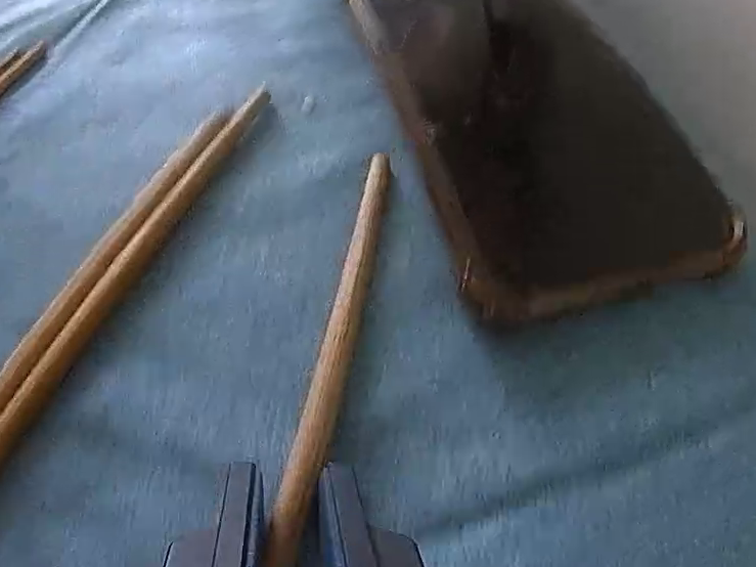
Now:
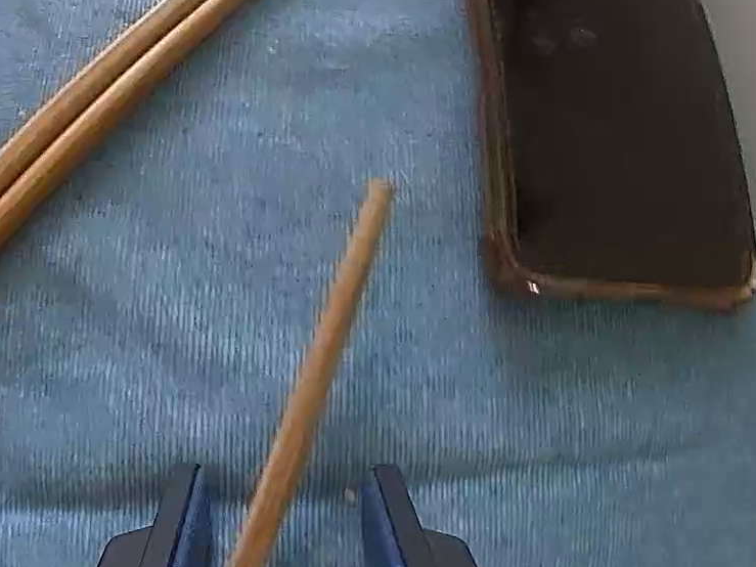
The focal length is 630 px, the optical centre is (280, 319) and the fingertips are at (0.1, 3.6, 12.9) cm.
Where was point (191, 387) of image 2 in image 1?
[215, 492]
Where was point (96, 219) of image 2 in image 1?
[118, 375]
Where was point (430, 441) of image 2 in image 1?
[457, 487]
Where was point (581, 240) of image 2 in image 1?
[552, 262]
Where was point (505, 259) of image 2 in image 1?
[482, 298]
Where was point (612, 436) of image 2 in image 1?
[649, 427]
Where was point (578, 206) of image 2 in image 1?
[541, 237]
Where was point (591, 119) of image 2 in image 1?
[529, 163]
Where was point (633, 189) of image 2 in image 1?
[587, 203]
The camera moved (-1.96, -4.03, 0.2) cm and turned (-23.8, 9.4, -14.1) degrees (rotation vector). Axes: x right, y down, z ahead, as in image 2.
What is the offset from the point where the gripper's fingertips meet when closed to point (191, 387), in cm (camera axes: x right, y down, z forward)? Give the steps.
In image 1: (215, 492)
Lens distortion: small
Without the rotation = (215, 492) rotated by (23.8, -9.4, 14.1) degrees = (101, 194)
Parallax in y = 194 − 387 = -193 px
Pixels from centre = 194 − 319 = -125 px
Depth = (focal length × move down − pixels from centre × move ahead) / parallax = (630 × (-4.03) − (-125) × 0.2) / (-193) = (-2538.9 − (-25)) / (-193) = -2513.9 / (-193) = 13.0 cm
Right of the camera = (x − centre x) × depth / focal length = (191 − 280) × 13.0 / 630 = -1.8 cm
Down from the camera = (y − centre y) × depth / focal length = (387 − 319) × 13.0 / 630 = 1.4 cm
From the fingertips = (right, down, depth) − fingertips = (-1.8, 1.4, 13.0) − (0.1, 3.6, 12.9) = (-1.9, -2.2, 0.1) cm
Would closing now pinch that exact spot? no
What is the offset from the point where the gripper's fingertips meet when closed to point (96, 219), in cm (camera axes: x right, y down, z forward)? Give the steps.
In image 1: (118, 375)
Lens distortion: small
Without the rotation = (118, 375) rotated by (23.8, -9.4, 14.1) degrees = (11, 40)
Parallax in y = 40 − 219 = -179 px
Pixels from centre = 40 − 319 = -279 px
Depth = (focal length × move down − pixels from centre × move ahead) / parallax = (630 × (-4.03) − (-279) × 0.2) / (-179) = (-2538.9 − (-55.8)) / (-179) = -2483.1 / (-179) = 13.9 cm
Right of the camera ≈ -4.2 cm
Down from the camera ≈ -2.3 cm
From the fingertips = (right, down, depth) − fingertips = (-4.2, -2.3, 13.9) − (0.1, 3.6, 12.9) = (-4.3, -5.9, 1.0) cm
Would closing now pinch that exact spot? no
